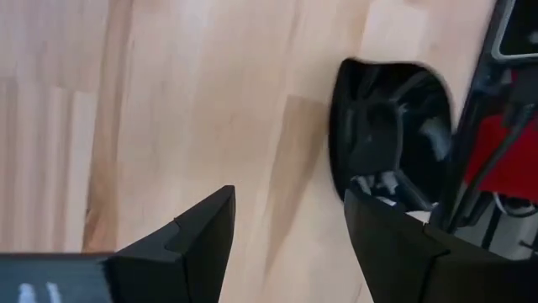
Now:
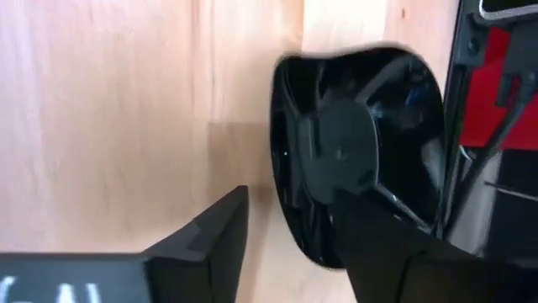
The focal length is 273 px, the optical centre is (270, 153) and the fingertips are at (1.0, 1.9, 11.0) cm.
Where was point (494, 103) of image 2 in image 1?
[499, 124]
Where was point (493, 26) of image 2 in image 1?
[506, 65]
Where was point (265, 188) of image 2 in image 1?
[316, 148]
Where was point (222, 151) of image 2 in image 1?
[293, 115]
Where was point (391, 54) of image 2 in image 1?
[415, 68]
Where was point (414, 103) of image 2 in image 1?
[429, 106]
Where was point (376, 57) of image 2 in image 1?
[406, 69]
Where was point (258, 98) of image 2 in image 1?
[323, 85]
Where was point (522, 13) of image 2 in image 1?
[526, 57]
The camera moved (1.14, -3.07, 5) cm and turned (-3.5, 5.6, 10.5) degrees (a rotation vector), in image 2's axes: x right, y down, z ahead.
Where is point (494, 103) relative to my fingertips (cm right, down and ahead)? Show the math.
Match in image 1: (499, 124)
Lens distortion: small
Corrected for the turn = (499, 124) rotated by (3.5, -5.6, -10.5) degrees = (450, 73)
Shift in x = 450 - 494 = -44 px
Pixels from centre = 450 - 270 = 180 px
Depth = (focal length * move right - pixels from centre * move ahead) / shift = (273 * 1.14 - 180 * 5) / (-44) = (311.22 - 900) / (-44) = -588.78 / (-44) = 13.4 cm
Right of the camera ~ 11.2 cm
Down from the camera ~ -2.5 cm
Offset = (right, down, depth) - fingertips = (11.2, -2.5, 13.4) - (1.0, 1.9, 11.0) = (10.2, -4.4, 2.4) cm
Would the fingertips close on that exact spot? no
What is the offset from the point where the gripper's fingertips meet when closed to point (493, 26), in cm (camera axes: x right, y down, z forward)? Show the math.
Match in image 1: (506, 65)
Lens distortion: small
Corrected for the turn = (506, 65) rotated by (3.5, -5.6, -10.5) degrees = (448, 16)
Shift in x = 448 - 493 = -45 px
Pixels from centre = 448 - 270 = 178 px
Depth = (focal length * move right - pixels from centre * move ahead) / shift = (273 * 1.14 - 178 * 5) / (-45) = (311.22 - 890) / (-45) = -578.78 / (-45) = 12.9 cm
Right of the camera ~ 10.7 cm
Down from the camera ~ -6.1 cm
Offset = (right, down, depth) - fingertips = (10.7, -6.1, 12.9) - (1.0, 1.9, 11.0) = (9.7, -8.0, 1.9) cm
Would the fingertips close on that exact spot? no
